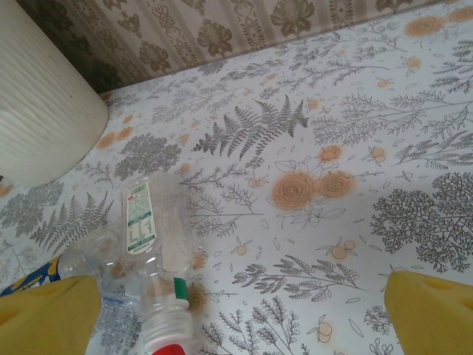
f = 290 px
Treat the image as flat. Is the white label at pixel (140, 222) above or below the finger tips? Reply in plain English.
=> In the image, the white label at pixel (140, 222) is above the finger tips.
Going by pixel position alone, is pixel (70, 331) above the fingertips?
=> No.
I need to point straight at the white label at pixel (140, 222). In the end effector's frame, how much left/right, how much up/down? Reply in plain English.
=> It's 0.091 m left and 0.079 m down.
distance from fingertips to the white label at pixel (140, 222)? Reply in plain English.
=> That's about 0.198 m.
